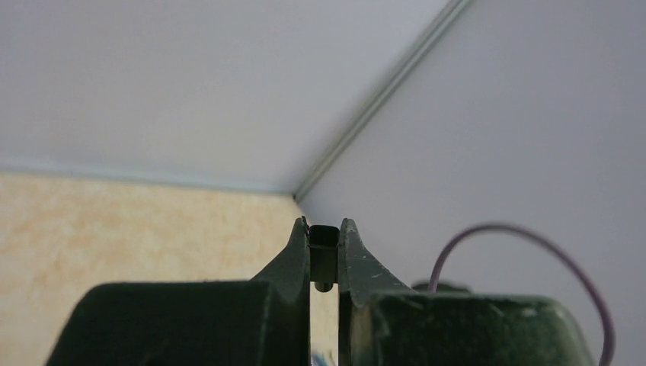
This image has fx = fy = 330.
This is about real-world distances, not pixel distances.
Q: how far apart the spot at pixel (575, 255) and the spot at pixel (213, 162)
No need to be exact. Say it as you would aloud.
A: Seventy-five centimetres.
Q: Checking: how far is the spot at pixel (213, 162) from my camera right now? No need to be exact. Say it as you would aloud.
A: Seventy-one centimetres.
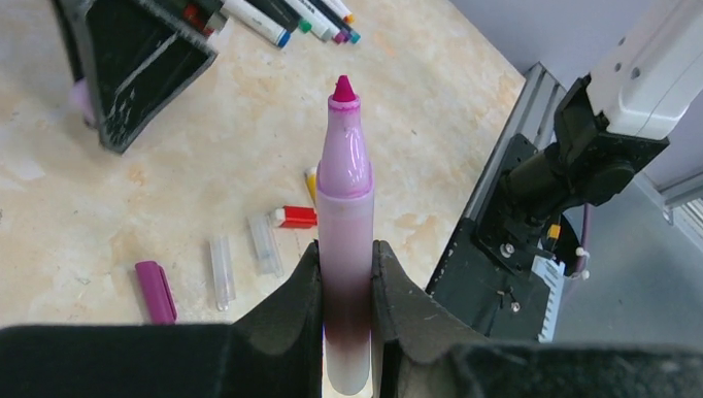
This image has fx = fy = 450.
Q: how far apart the spot at pixel (323, 265) and the spot at pixel (674, 56)
No need to be exact. Say it as you would aloud.
A: Thirty-one centimetres.
Q: Checking: how far is the spot at pixel (349, 346) from my camera right now? No need to be exact. Say it as you would aloud.
A: Thirteen centimetres.
